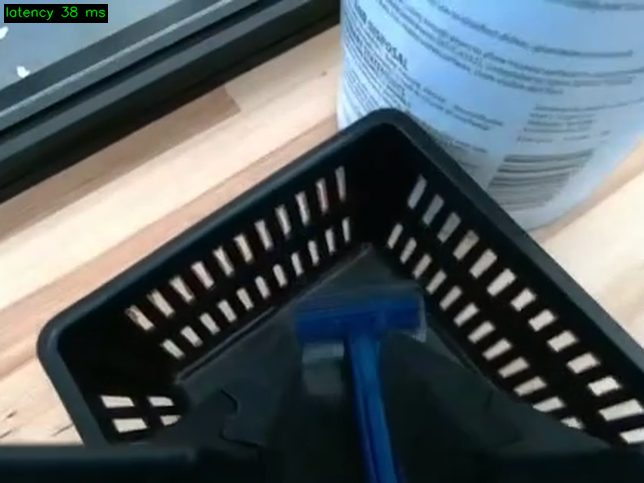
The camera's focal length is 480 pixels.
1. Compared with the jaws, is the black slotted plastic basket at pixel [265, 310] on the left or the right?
left
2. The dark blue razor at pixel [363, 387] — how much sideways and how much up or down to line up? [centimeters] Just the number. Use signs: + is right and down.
(0.9, 2.5)
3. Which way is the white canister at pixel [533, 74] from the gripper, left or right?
right
